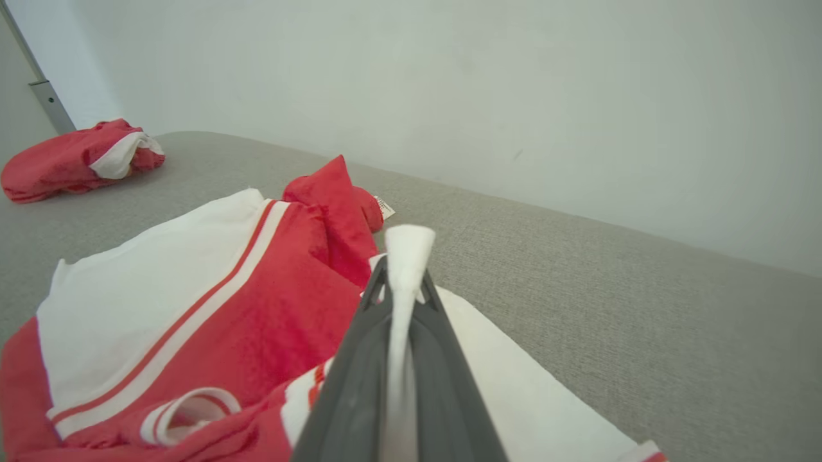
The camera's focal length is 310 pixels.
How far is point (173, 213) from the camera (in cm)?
29.0
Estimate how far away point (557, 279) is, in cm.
23.5
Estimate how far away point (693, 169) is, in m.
0.381
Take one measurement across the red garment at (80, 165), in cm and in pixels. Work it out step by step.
Real size: about 6.3 cm
Edge pixels: (70, 133), (89, 190)
Apparent size = sqrt((89 - 70)^2 + (190 - 133)^2) = 60 px
